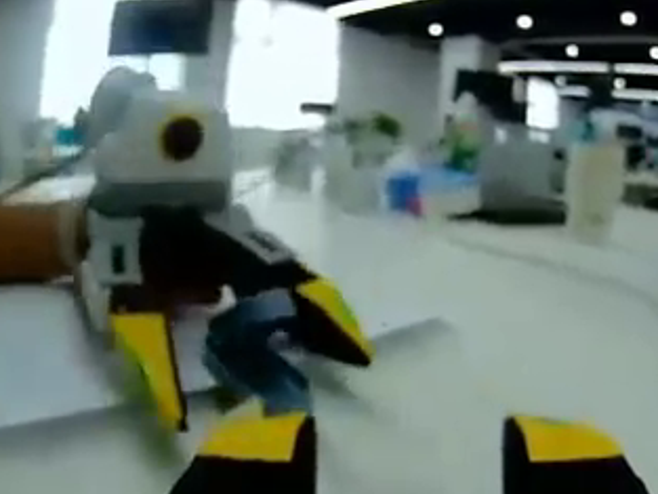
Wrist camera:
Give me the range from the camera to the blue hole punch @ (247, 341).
172 millimetres
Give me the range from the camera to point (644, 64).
4099 millimetres
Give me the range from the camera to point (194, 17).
2095 millimetres
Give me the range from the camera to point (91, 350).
216 millimetres
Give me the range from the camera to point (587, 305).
293 millimetres
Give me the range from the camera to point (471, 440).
160 millimetres
